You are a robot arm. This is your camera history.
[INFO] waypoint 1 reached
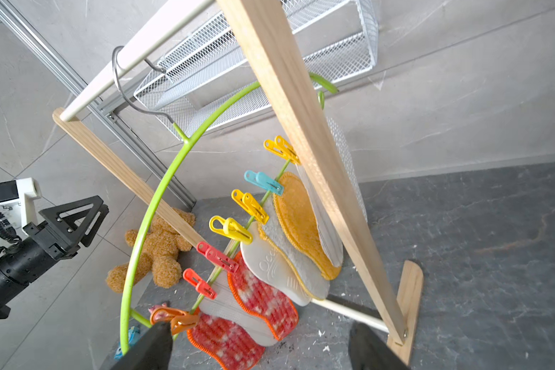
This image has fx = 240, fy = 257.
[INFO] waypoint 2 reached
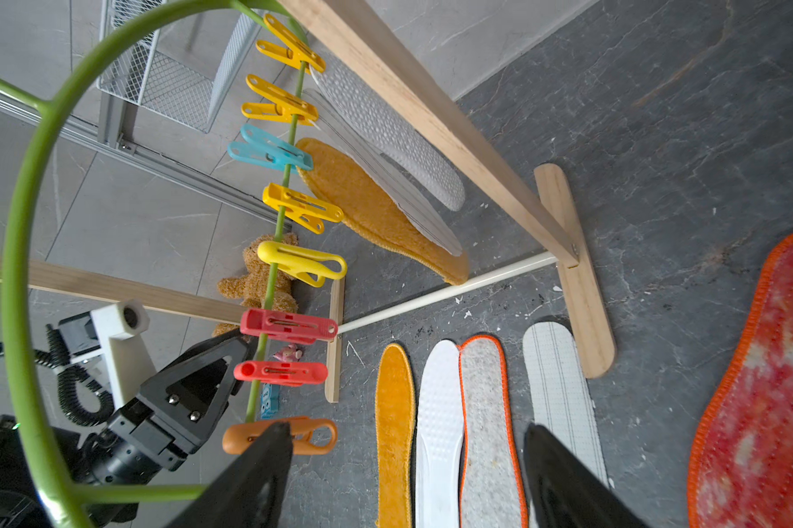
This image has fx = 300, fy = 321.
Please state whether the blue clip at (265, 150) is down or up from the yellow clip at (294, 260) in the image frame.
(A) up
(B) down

A

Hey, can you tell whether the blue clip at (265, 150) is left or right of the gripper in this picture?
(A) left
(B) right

A

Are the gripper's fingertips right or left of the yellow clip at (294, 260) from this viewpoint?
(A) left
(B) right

B

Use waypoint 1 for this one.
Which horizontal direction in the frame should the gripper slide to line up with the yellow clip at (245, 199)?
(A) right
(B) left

B

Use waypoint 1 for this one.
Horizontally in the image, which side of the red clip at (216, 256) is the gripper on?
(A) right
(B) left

A

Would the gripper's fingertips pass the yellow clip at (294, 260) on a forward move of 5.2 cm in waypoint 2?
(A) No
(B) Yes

A

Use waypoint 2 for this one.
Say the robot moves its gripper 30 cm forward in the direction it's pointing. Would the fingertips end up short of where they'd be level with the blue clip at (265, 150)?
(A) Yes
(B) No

B

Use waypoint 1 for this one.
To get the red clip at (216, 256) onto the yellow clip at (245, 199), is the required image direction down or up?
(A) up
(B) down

A

